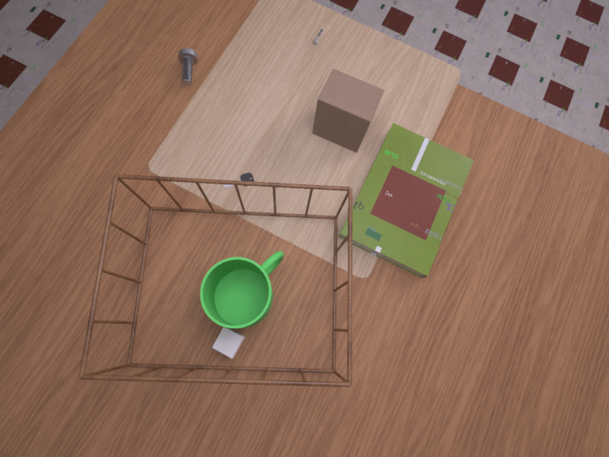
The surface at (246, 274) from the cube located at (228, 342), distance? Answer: 9.8 centimeters.
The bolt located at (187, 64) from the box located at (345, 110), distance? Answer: 27.9 centimeters.
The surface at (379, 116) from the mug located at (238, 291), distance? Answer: 36.3 centimeters.
